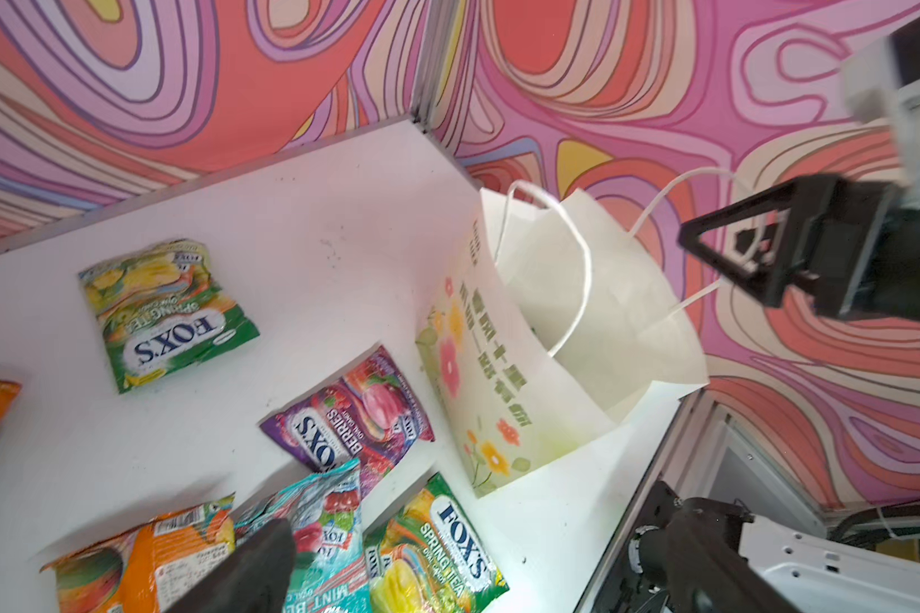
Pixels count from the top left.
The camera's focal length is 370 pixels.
Rotate this picture by 180°. Which side is the green packet at column 170, row 322 on relative to the purple packet at column 360, row 416, right or left?
Right.
After mirroring the image top-to-bottom, on which side of the gripper, left or right, would the green packet at column 170, row 322 sit?
Left.
Would a sideways shift to the camera's left take the gripper toward or away from the purple packet at column 360, row 416?
Toward.
Trimming the image from the bottom edge upward, which of the purple packet at column 360, row 416 or the orange packet at column 121, row 579 stays visible longer?
The purple packet.
If a banner gradually covered the image from the top down, which of the purple packet at column 360, row 416 or the green packet at column 170, row 322 would be hidden first?
The green packet.
